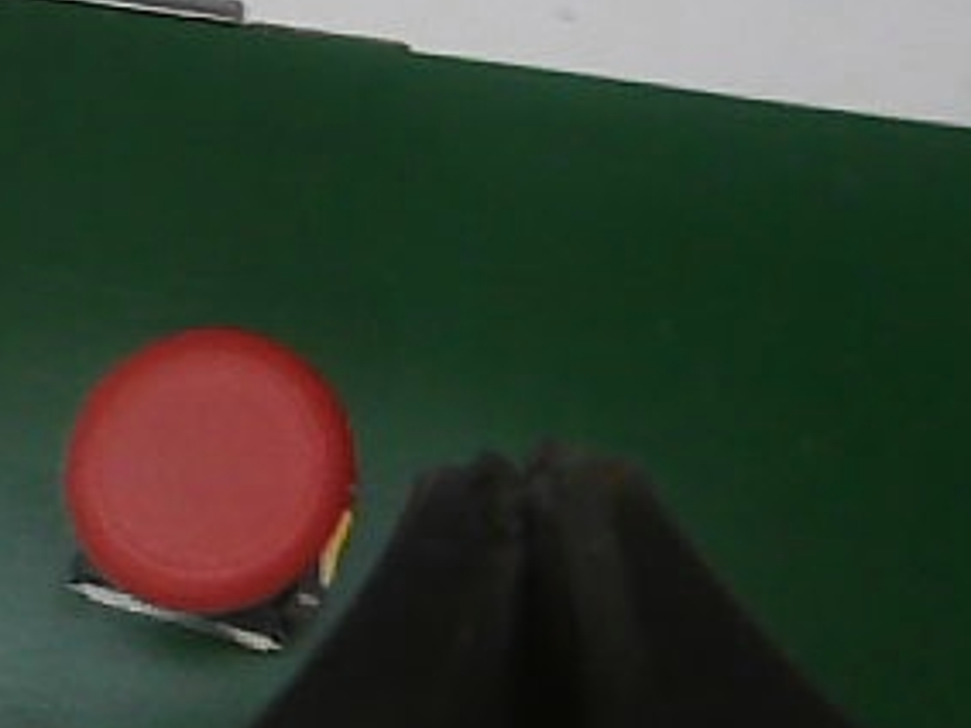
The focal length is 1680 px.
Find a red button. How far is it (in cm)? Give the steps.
Location: (214, 444)
Edge pixels: (66, 472), (351, 472)
Size in the image = 351 − 66 = 285 px
True size ≈ 4.2 cm
Distance = focal length × true size / size in the image = 1680 × 4.2 / 285 = 24.8 cm
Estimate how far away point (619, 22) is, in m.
0.418
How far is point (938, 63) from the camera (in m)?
0.430
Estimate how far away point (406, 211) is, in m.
0.323
